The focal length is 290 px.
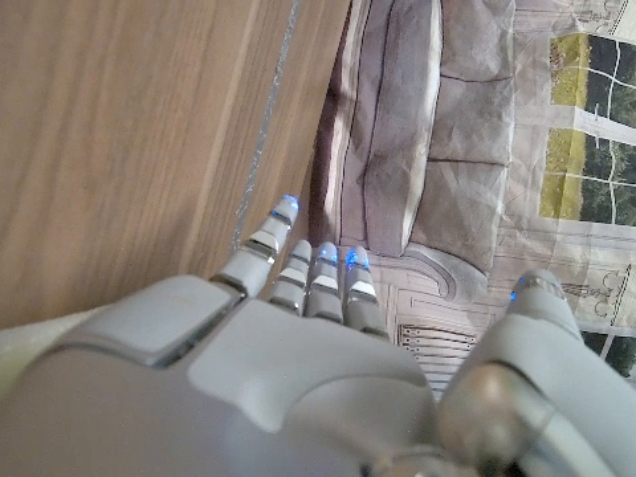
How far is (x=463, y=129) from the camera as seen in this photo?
21.34 inches

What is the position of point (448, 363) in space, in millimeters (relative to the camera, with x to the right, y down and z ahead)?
(227, 201, 477)

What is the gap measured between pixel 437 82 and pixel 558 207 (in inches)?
12.61

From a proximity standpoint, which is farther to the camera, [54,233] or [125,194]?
[125,194]

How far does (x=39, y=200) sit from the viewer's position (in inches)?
4.58

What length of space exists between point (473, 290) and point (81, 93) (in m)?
0.590

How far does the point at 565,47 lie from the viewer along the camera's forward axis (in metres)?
0.512

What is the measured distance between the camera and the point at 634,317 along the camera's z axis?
0.461 m

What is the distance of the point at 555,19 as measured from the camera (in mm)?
545

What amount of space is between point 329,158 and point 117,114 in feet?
1.453

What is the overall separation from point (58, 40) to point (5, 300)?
3.22 inches

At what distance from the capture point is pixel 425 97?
1.899 feet

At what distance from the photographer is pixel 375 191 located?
575mm

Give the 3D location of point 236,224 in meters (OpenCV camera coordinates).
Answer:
(-0.076, -0.012, 0.296)

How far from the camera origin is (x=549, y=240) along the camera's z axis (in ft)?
1.580

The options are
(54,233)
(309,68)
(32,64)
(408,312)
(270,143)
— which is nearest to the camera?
(32,64)

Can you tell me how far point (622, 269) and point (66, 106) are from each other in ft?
2.332

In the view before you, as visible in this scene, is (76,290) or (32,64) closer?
(32,64)

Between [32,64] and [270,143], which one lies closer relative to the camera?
[32,64]

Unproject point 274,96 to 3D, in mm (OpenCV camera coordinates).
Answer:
(-41, -132, 310)

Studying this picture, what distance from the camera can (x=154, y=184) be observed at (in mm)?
170

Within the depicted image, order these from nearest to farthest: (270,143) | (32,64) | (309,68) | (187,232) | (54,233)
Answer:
(32,64)
(54,233)
(187,232)
(270,143)
(309,68)

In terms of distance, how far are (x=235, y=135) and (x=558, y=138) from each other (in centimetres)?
55.6
